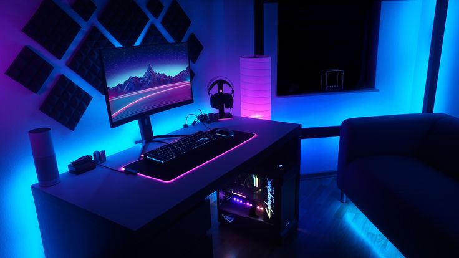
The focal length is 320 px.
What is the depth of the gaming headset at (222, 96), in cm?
232.0
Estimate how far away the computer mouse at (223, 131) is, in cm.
193.6
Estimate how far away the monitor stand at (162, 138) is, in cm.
188.8
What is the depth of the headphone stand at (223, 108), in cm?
237.1
